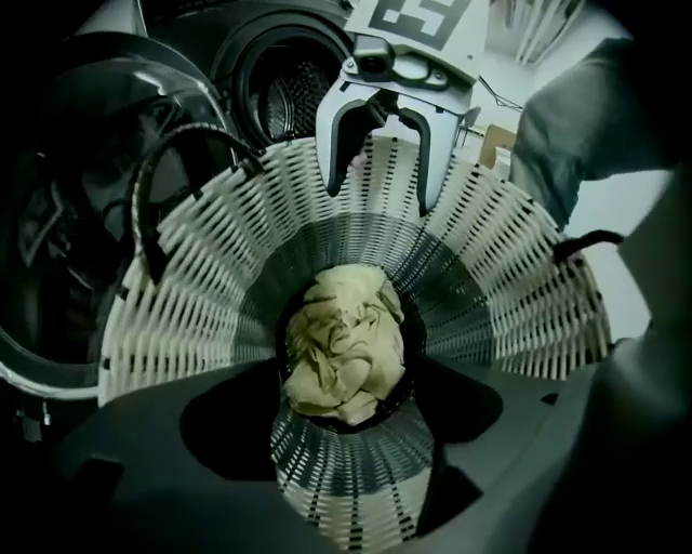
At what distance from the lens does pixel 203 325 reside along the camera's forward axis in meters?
0.11

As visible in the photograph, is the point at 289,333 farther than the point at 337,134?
Yes

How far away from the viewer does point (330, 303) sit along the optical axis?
0.35 metres

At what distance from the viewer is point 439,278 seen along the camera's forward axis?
0.909 feet

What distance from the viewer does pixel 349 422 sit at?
0.792ft

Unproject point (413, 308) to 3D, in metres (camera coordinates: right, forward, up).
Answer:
(0.149, 0.346, -0.069)

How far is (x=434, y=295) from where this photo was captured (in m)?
0.30

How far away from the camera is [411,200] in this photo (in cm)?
25.4

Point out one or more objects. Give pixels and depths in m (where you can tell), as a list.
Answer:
- crumpled pale yellow cloth [347, 340]: 0.314 m
- round white woven laundry basket [185, 291]

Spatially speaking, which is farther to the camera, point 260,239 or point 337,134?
point 260,239

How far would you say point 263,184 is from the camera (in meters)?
0.15

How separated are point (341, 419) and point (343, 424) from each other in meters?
0.01

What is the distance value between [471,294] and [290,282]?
1.068ft

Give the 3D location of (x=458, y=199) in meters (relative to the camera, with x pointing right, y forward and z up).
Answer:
(0.160, 0.193, 0.113)

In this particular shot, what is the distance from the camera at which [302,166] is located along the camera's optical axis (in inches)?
7.17

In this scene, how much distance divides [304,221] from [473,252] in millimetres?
263

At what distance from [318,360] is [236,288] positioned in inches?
8.85

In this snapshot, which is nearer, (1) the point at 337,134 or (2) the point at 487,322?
(1) the point at 337,134
